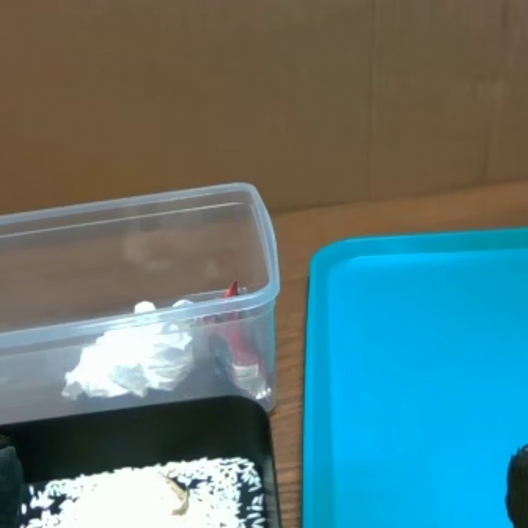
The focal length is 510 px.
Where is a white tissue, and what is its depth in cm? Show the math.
Location: (137, 360)
Edge pixels: (77, 364), (193, 356)
Size in the image = √((193 − 77)² + (364 − 356)²) = 116 px
Physical size ≈ 6.4 cm
Distance = focal length × physical size ÷ size in the image = 510 × 6.4 ÷ 116 = 28.1 cm
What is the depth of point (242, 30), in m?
0.513
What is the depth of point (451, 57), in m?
0.543
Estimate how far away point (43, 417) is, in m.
0.301
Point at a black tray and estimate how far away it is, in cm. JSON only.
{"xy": [96, 442], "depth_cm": 28.9}
